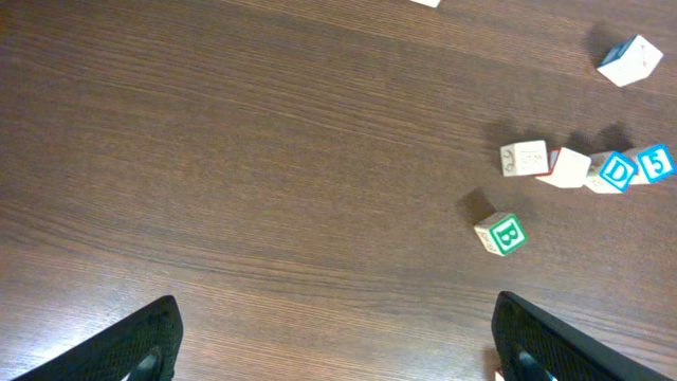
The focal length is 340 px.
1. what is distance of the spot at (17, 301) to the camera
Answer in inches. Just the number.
12.9
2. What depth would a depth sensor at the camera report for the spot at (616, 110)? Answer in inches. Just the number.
14.2
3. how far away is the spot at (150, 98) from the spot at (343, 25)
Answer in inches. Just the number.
8.2
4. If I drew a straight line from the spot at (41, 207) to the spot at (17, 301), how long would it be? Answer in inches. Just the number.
3.6
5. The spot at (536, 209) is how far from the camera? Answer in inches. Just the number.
13.9
